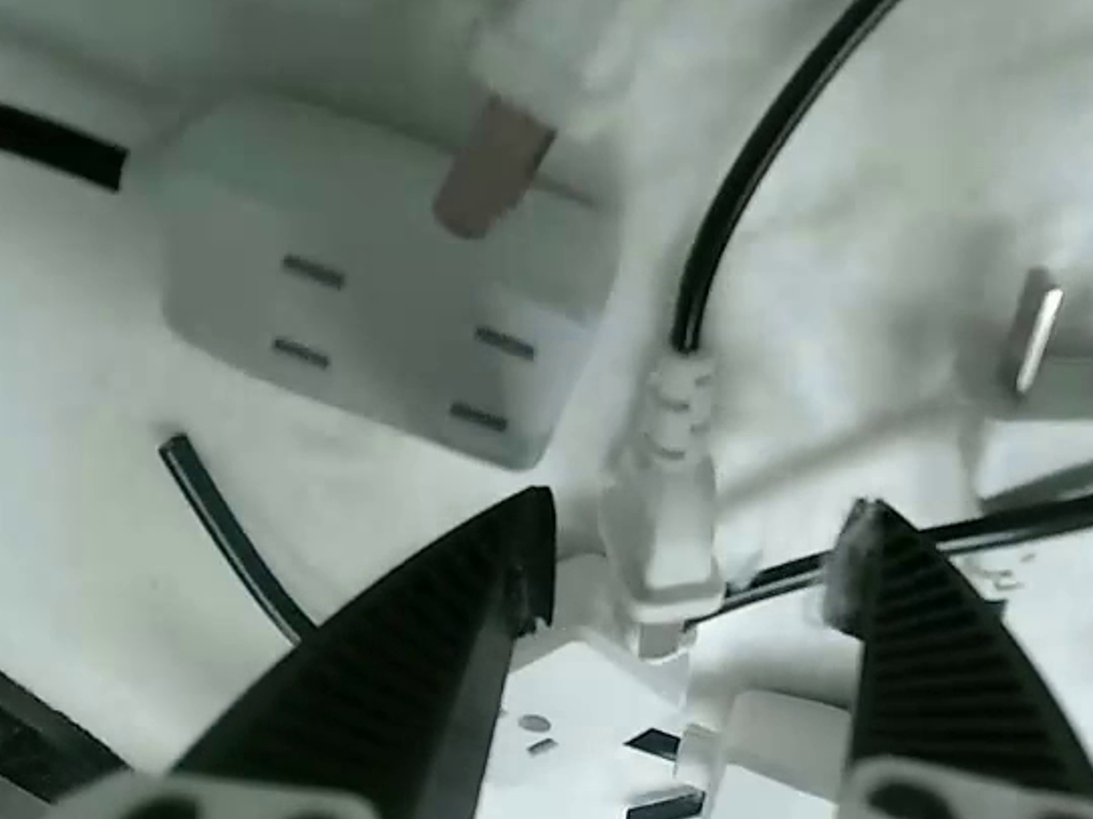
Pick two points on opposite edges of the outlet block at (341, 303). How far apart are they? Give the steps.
Actual size ≈ 3.2 cm
Endpoints: (308, 395), (403, 136)
Size in the image = √((403 − 308)² + (395 − 136)²) = 276 px
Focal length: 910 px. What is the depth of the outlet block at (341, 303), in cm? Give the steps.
Depth = focal length × actual size ÷ size in the image = 910 × 3.2 ÷ 276 = 10.6 cm
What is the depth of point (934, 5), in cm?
8.8
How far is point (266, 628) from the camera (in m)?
0.180
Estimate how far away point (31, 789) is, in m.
0.240
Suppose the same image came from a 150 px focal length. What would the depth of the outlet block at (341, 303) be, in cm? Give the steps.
Depth = focal length × actual size ÷ size in the image = 150 × 3.2 ÷ 276 = 1.7 cm
